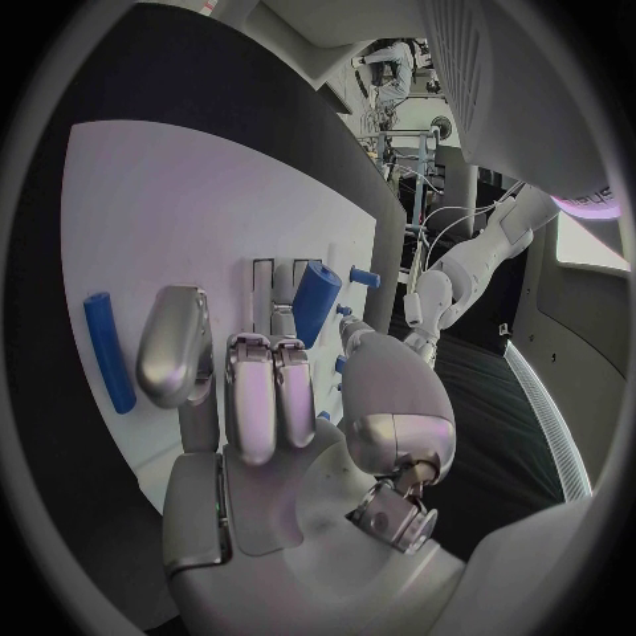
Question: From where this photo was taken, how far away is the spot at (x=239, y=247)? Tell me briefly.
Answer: The estimated depth of the spot at (x=239, y=247) from the camera is 11.4 cm.

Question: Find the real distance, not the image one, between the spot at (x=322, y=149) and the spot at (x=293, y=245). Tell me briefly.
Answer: From the spot at (x=322, y=149) to the spot at (x=293, y=245) it is 9.7 cm.

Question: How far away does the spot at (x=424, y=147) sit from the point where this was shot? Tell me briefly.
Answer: The estimated depth of the spot at (x=424, y=147) from the camera is 96.5 cm.

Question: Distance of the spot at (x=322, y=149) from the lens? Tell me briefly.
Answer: The estimated depth of the spot at (x=322, y=149) from the camera is 15.9 cm.

